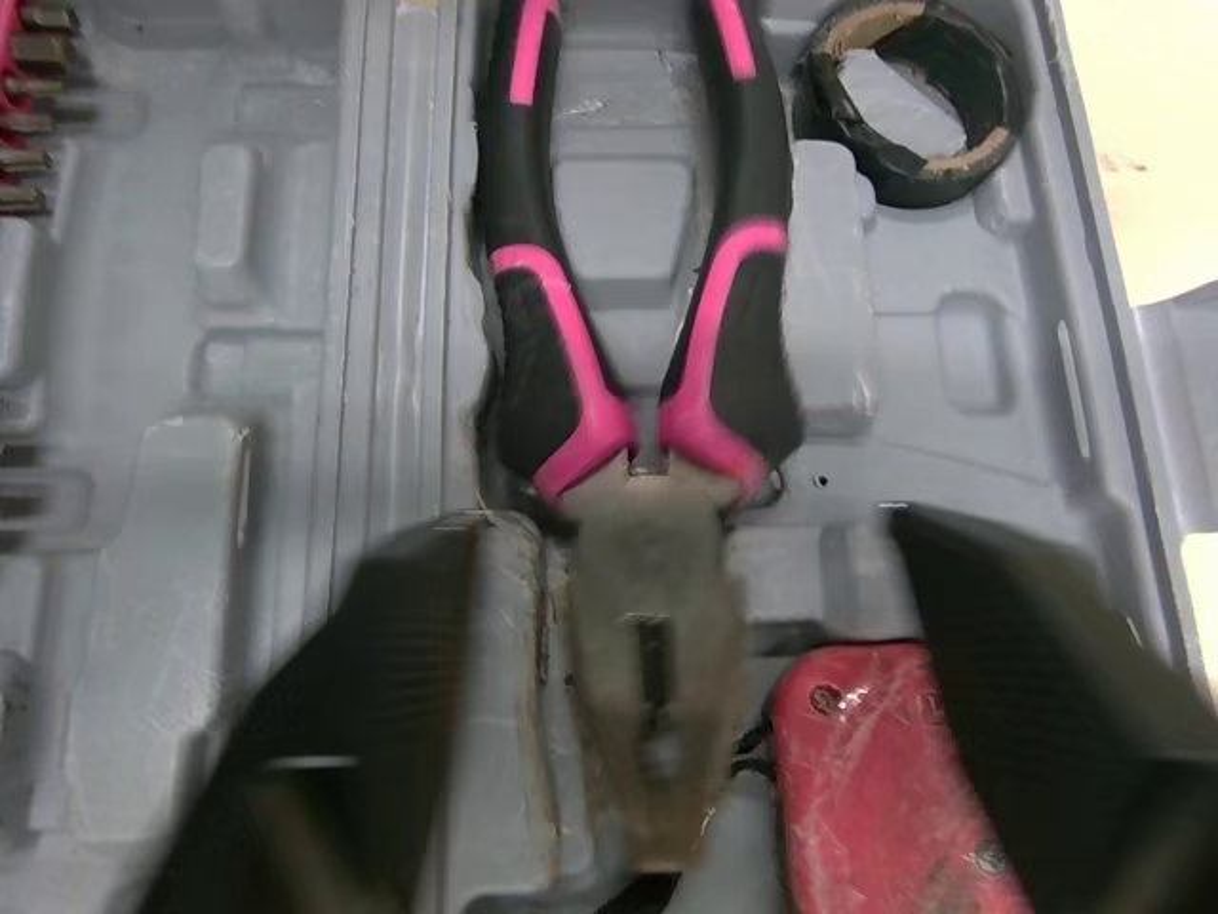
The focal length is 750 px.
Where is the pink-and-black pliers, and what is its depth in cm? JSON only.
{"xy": [657, 617], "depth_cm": 10.2}
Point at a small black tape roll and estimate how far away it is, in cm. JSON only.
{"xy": [927, 37], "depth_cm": 15.3}
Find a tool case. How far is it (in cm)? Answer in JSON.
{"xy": [248, 322], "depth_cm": 12.9}
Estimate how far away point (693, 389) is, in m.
0.12
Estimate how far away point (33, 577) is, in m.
0.12
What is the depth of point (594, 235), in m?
0.14
